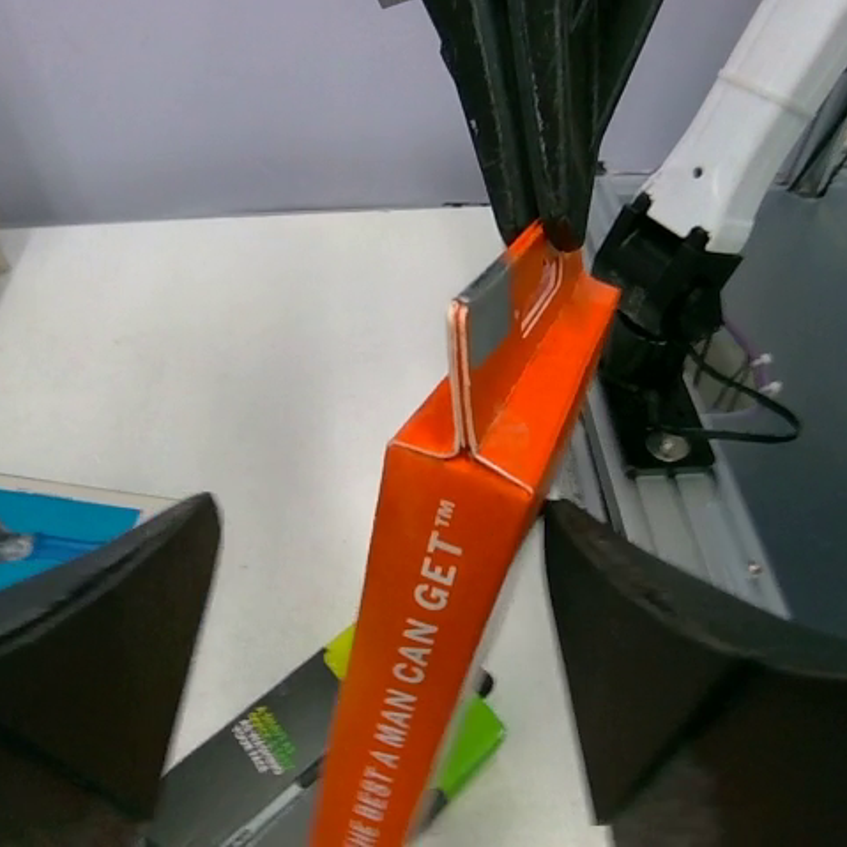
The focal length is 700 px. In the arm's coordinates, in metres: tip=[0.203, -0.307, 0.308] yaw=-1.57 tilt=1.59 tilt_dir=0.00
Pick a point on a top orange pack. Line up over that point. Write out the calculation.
Top orange pack: pixel (473, 458)
Spot straight below the gripper: (412, 814)
Offset right in the image ≈ 0.017 m
Offset up in the image ≈ -0.017 m (measured in the arm's xy plane; from this camera angle, the point appears above the landing spot)
Image right, in the arm's axes = (cos(yaw), sin(yaw)) = (cos(-1.57), sin(-1.57)) = (0.001, -1.000)
Image up, in the arm's axes = (-sin(yaw), cos(yaw)) = (1.000, 0.001)
Move = offset right × image right + offset up × image up = 0.017 × (0.001, -1.000) + (-0.017) × (1.000, 0.001) = (-0.017, -0.017) m
Goal = tip + move = (0.203, -0.307) + (-0.017, -0.017) = (0.186, -0.324) m
Distance to move = √((-0.017)² + (-0.017)²) = 0.024 m
Already lined up (within 0.02 m)? 0.024 ≥ 0.02, so no
